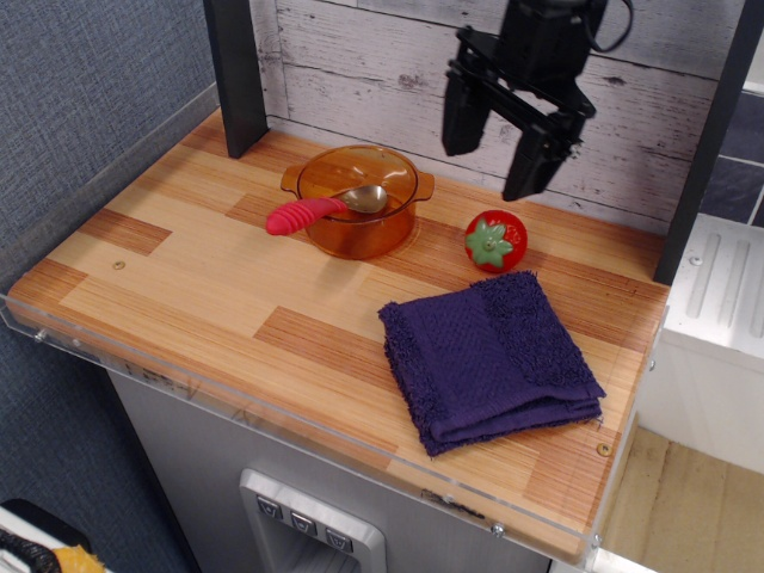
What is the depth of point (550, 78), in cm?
38.4
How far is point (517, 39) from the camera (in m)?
0.370
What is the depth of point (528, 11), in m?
0.359
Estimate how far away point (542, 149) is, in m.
0.376
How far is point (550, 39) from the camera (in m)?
0.364
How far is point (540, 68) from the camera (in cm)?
37.4
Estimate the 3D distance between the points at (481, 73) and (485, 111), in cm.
2.5
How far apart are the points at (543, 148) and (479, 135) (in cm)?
7.6
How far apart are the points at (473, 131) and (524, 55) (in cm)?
7.7
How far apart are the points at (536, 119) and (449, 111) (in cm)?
6.0
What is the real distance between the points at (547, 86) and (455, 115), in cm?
6.3
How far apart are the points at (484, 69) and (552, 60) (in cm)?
5.1
